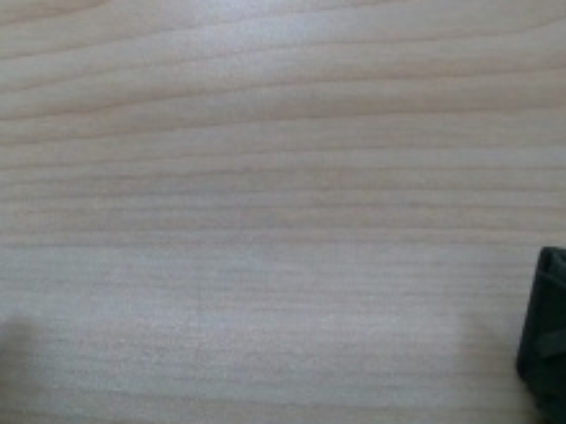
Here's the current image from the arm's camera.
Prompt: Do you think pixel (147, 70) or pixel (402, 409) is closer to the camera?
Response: pixel (402, 409)

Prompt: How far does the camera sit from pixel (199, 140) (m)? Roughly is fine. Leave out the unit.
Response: 0.12

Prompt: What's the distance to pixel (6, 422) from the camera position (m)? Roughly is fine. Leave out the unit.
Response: 0.09

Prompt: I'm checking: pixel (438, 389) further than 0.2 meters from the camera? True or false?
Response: False

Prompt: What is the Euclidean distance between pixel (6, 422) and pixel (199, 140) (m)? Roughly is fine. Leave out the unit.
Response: 0.07

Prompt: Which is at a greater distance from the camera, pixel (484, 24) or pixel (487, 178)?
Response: pixel (484, 24)

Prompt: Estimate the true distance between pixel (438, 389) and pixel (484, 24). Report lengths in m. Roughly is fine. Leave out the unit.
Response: 0.09

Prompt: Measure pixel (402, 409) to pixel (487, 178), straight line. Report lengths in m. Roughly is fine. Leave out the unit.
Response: 0.05

